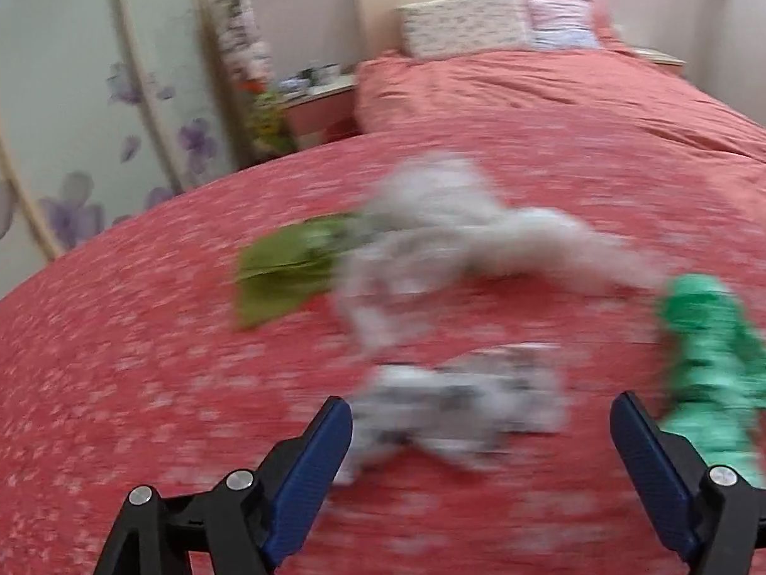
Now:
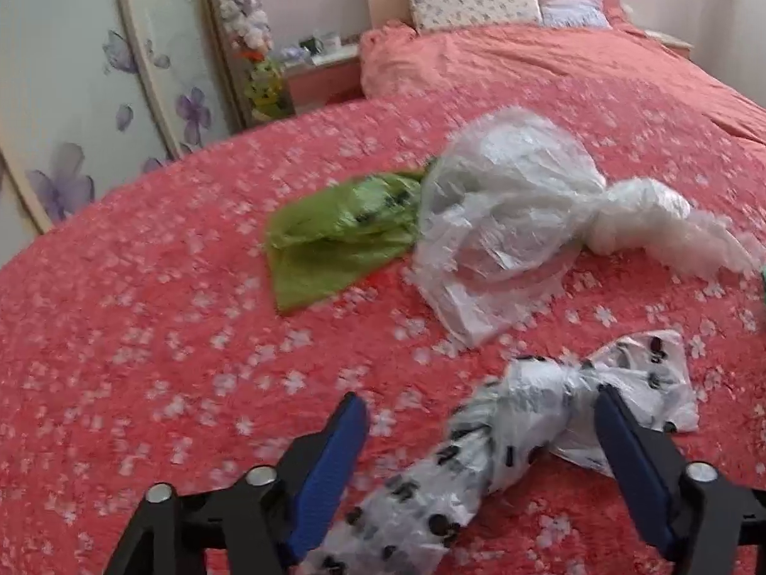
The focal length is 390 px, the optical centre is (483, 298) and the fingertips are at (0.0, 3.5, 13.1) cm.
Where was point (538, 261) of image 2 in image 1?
[437, 286]
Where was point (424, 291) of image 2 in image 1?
[341, 313]
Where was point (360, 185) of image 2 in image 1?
[309, 225]
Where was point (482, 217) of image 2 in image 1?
[388, 251]
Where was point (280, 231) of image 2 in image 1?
[246, 265]
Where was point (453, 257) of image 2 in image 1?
[365, 285]
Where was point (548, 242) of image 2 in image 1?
[445, 270]
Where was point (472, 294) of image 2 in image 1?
[379, 314]
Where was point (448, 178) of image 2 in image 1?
[370, 219]
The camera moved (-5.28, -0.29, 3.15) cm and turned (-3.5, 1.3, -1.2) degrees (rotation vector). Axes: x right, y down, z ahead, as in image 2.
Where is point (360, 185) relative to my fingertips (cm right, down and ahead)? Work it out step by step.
In image 1: (309, 225)
Lens distortion: too large to triangulate
Depth by eye: about 19.9 cm
Right of the camera: about -6.7 cm
Down from the camera: about -6.2 cm
Offset = (right, down, depth) - fingertips = (-6.7, -6.2, 19.9) - (0.0, 3.5, 13.1) = (-6.7, -9.7, 6.8) cm
Between the fingers? no
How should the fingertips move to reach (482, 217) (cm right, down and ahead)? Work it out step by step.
In image 1: (388, 251)
Lens distortion: small
With the camera's turn undone = (388, 251) rotated by (3.5, -1.3, 1.2) degrees = (379, 224)
Parallax in x = 379 - 482 = -103 px
Pixels from centre = 379 - 483 = -104 px
Depth = (focal length * move right - pixels from centre * move ahead) / parallax = (390 * (-5.28) - (-104) * 3.15) / (-103) = (-2059.2 - (-327.6)) / (-103) = -1731.6 / (-103) = 16.8 cm
Right of the camera = (x - centre x) * depth / focal length = (482 - 483) * 16.8 / 390 = 0.0 cm
Down from the camera = (y - centre y) * depth / focal length = (217 - 298) * 16.8 / 390 = -3.5 cm
Offset = (right, down, depth) - fingertips = (0.0, -3.5, 16.8) - (0.0, 3.5, 13.1) = (0.0, -7.0, 3.7) cm
Between the fingers? no
